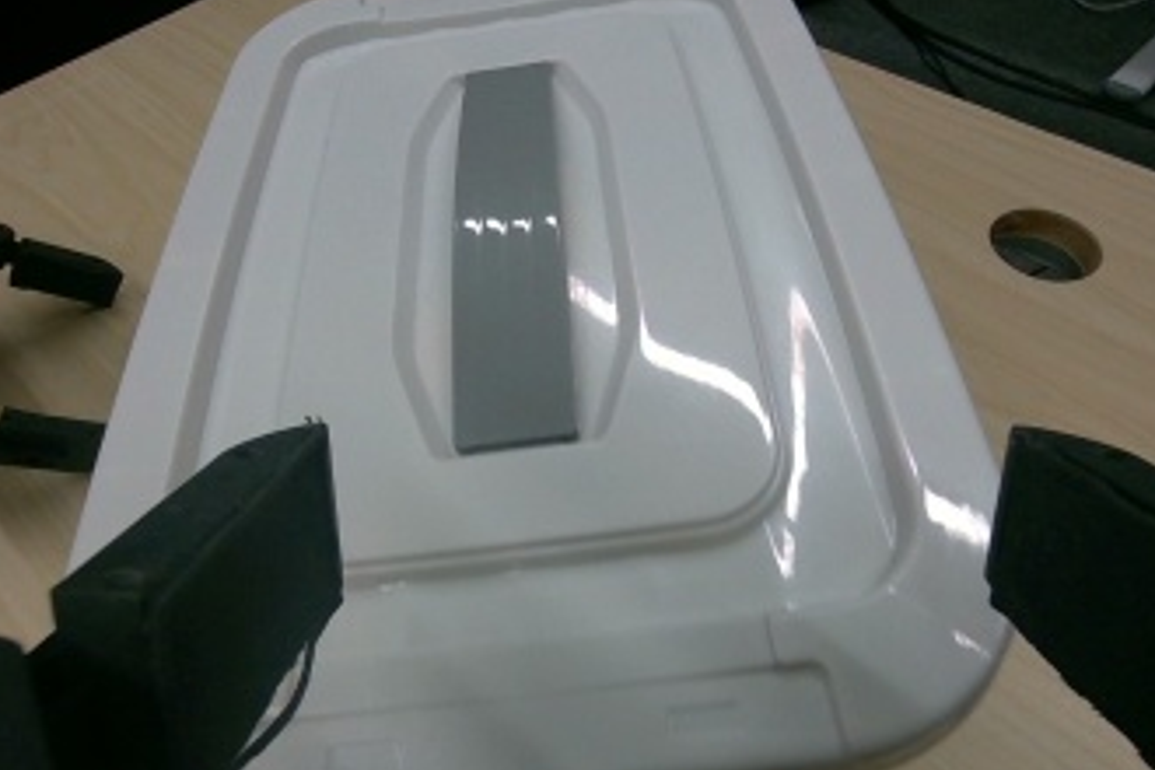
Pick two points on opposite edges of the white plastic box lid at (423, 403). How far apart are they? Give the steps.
Real span ~ 19.1 cm
Opposite edges: (111, 425), (956, 368)
Span in the image = sqrt((956 - 111)**2 + (425 - 368)**2) = 847 px
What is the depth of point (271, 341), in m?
0.191
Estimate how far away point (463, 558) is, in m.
0.150
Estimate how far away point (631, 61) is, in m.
0.238
